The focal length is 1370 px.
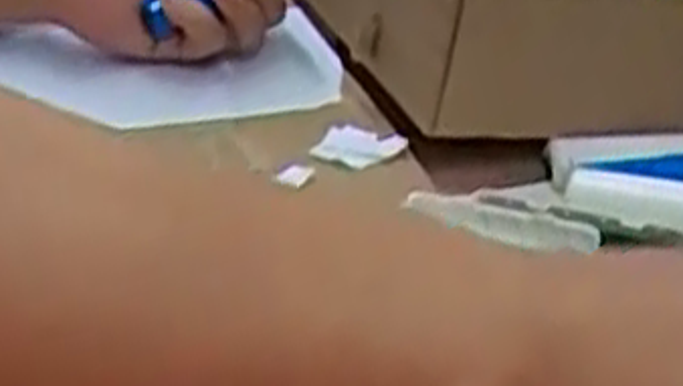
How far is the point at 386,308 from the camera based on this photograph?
326mm

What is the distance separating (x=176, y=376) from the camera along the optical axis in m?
0.319

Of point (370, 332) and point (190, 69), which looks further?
point (190, 69)

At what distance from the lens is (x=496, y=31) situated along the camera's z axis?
0.643 metres

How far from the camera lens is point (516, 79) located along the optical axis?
0.669 m

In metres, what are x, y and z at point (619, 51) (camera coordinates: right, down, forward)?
(0.138, -0.070, 0.680)

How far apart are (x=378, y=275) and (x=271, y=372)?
34 millimetres

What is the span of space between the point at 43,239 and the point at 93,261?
1.3 centimetres

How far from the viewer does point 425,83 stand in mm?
670

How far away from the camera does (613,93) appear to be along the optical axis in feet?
2.279

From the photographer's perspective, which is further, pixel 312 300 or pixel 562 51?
pixel 562 51

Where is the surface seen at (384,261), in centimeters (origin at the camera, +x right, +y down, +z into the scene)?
(1.0, 1.6, 32.4)

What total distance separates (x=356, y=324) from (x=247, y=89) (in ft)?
1.537

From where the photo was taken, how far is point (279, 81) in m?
0.793

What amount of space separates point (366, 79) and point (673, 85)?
0.528ft

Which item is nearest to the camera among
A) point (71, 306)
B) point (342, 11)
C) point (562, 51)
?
point (71, 306)

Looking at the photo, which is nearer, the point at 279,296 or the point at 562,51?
the point at 279,296

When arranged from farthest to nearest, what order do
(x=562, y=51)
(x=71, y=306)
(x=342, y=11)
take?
(x=342, y=11)
(x=562, y=51)
(x=71, y=306)

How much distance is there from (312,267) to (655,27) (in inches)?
15.95

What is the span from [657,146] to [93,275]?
430 mm

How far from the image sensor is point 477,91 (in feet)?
2.173

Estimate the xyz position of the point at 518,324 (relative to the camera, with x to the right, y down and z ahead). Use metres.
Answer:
(0.042, 0.032, 0.330)

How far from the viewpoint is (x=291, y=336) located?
1.056 feet
